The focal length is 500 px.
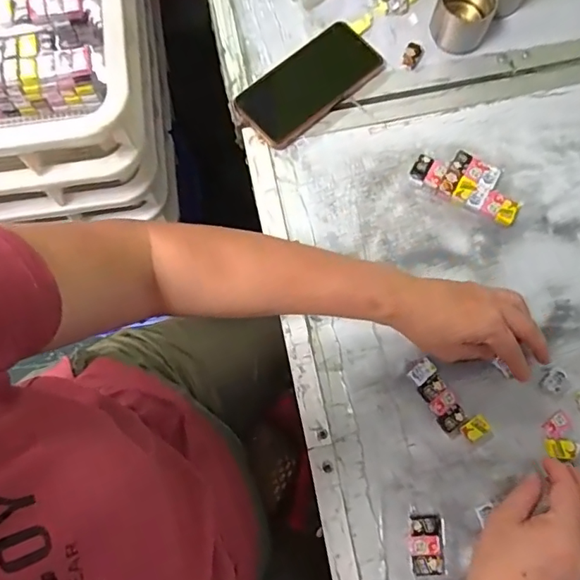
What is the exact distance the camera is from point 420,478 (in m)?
0.461

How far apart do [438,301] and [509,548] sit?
20.2 centimetres

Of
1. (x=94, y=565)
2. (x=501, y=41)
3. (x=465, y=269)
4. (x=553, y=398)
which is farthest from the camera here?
(x=501, y=41)

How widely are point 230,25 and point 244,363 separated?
397 mm

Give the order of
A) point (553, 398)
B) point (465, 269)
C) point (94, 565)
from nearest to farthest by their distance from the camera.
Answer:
point (94, 565)
point (553, 398)
point (465, 269)

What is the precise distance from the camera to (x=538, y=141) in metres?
0.556

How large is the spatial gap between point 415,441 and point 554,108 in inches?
15.89

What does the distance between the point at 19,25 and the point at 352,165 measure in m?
0.363

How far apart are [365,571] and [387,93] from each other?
0.504 meters

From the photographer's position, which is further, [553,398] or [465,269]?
[465,269]

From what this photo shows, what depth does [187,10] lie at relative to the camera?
116.3cm

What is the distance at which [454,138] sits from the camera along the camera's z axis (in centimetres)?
55.7

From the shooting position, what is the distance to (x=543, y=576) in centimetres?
34.1

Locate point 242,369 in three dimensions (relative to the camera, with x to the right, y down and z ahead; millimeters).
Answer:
(-54, 94, 576)

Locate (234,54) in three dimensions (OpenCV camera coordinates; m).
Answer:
(-0.063, -0.270, 0.598)

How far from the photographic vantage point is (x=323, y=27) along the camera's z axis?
594 millimetres

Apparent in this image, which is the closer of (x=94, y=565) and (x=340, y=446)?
(x=94, y=565)

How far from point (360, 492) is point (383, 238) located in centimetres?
25.9

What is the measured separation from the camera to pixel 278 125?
0.565 m

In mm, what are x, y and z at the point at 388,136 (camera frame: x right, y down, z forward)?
(111, -170, 567)

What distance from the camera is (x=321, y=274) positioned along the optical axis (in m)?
0.414

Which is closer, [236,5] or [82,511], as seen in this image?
[82,511]

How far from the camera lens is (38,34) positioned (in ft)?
1.711
